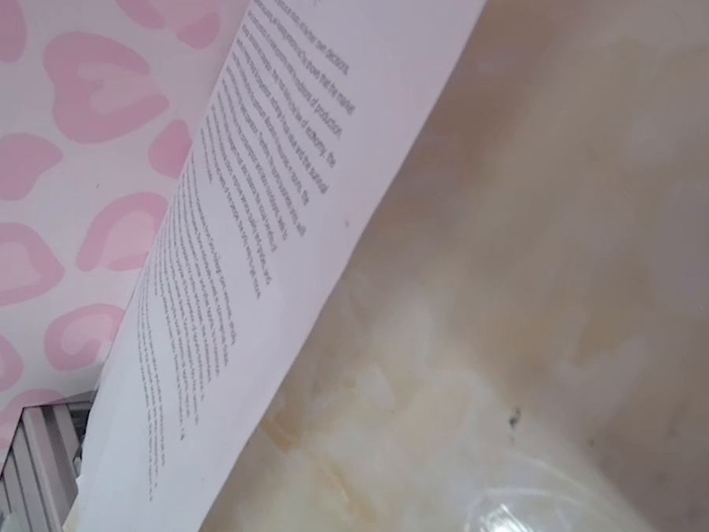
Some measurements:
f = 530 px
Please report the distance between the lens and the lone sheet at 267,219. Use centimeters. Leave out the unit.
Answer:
17.6
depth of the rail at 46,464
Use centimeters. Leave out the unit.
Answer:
32.0
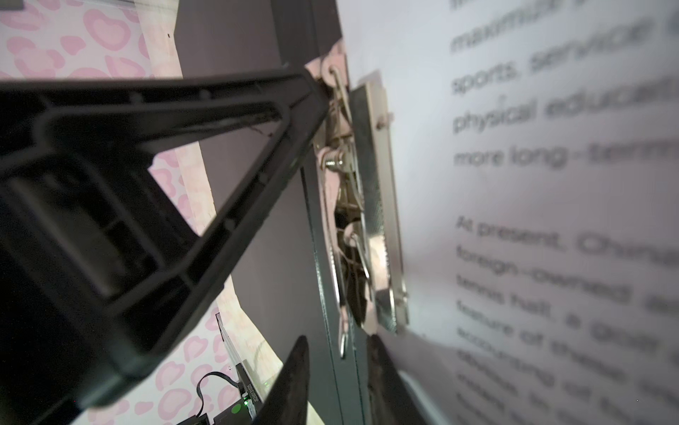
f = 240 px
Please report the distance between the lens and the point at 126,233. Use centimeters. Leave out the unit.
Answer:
6.3
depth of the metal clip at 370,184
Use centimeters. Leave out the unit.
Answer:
7.1
